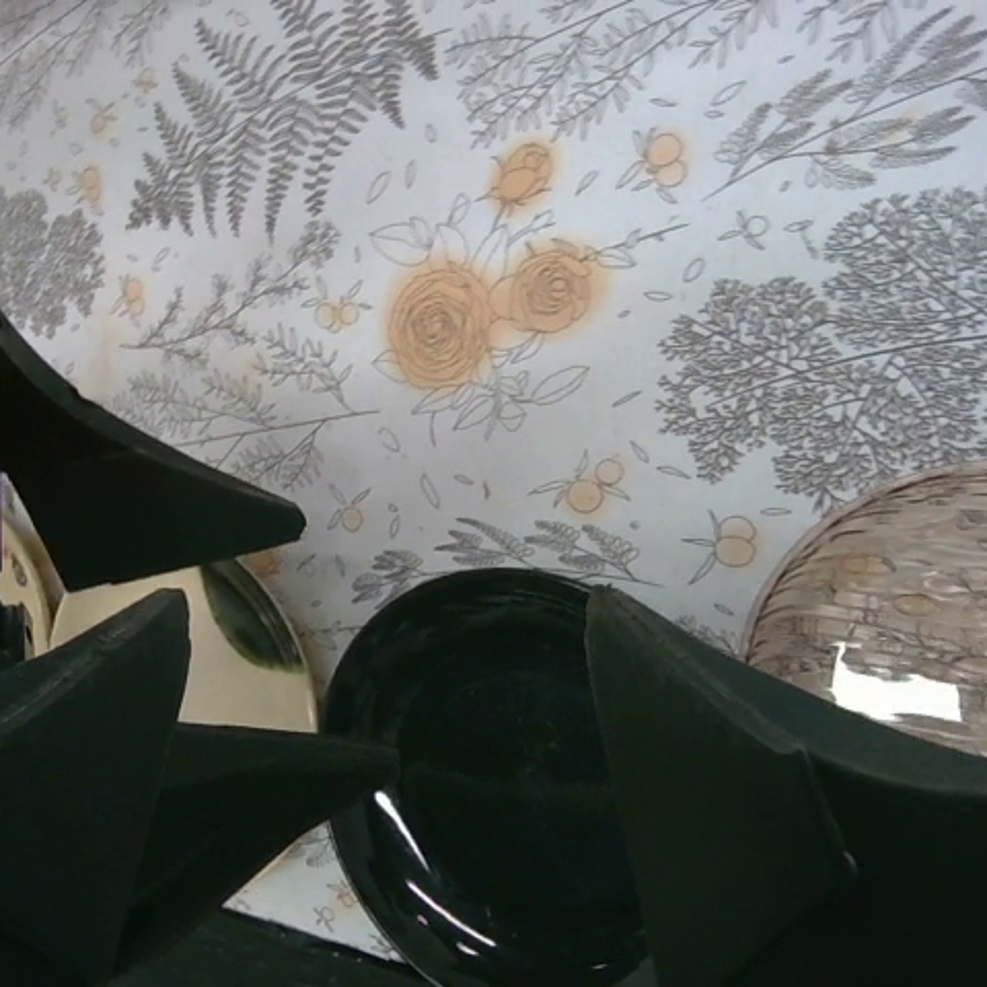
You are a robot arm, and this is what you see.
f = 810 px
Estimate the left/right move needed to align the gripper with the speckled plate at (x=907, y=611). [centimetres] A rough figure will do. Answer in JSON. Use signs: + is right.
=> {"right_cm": 14}
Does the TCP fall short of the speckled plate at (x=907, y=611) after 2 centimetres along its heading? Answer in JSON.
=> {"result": true}
